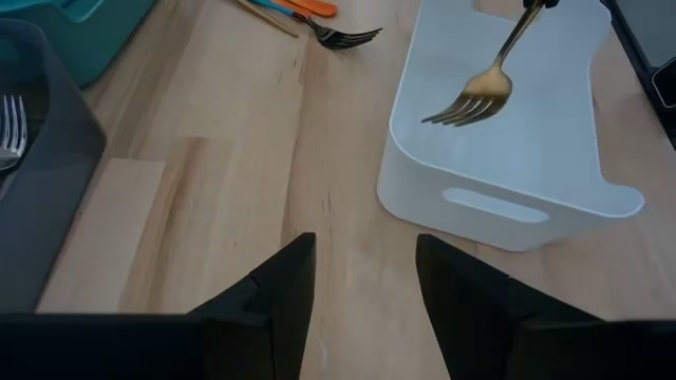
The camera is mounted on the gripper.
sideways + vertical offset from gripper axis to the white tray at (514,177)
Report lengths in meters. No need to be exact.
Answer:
right 0.13 m / down 0.03 m
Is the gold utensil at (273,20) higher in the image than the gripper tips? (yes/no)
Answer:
yes
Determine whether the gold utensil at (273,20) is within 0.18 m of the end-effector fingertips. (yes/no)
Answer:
no
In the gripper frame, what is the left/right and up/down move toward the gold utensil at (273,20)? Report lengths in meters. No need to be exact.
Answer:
left 0.08 m / up 0.10 m
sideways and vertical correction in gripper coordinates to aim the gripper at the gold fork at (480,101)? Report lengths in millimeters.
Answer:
right 74 mm / up 37 mm
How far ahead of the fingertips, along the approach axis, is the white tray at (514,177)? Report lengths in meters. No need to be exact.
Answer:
0.17 m
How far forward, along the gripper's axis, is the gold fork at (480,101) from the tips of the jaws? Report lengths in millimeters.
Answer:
115 mm
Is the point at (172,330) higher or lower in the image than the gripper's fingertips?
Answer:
lower
